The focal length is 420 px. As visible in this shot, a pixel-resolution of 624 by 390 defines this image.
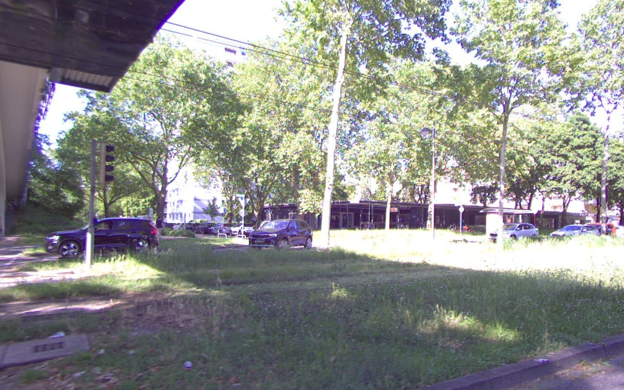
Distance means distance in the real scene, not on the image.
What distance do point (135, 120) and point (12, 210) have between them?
13.6m

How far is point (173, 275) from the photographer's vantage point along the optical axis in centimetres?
882

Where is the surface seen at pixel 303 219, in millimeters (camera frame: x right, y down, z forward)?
(-1226, 3323, 59399)

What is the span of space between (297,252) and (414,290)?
7.10m

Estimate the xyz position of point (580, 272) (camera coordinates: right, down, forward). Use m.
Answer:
(5.23, 1.46, 8.05)

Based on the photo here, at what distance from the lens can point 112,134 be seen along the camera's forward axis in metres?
39.5

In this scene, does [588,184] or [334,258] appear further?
[588,184]

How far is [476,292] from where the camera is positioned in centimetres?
705

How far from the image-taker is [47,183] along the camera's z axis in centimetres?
3922

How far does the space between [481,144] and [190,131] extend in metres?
28.8

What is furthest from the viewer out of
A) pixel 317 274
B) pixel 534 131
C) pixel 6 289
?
pixel 534 131

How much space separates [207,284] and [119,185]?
66476 millimetres

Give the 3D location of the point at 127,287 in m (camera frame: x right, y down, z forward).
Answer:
(-3.56, 1.72, 8.00)

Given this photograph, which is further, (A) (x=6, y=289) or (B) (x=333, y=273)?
(B) (x=333, y=273)

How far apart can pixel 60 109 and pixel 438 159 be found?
1586 inches

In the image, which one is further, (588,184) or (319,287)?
(588,184)

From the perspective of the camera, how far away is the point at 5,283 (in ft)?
28.9

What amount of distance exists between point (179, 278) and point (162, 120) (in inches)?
1504

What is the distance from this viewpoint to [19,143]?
891 inches

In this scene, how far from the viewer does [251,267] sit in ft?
36.4

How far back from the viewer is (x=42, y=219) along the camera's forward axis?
36442 mm

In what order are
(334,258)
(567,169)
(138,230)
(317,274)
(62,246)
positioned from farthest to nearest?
1. (567,169)
2. (138,230)
3. (62,246)
4. (334,258)
5. (317,274)

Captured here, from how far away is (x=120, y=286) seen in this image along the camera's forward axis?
7.97 metres
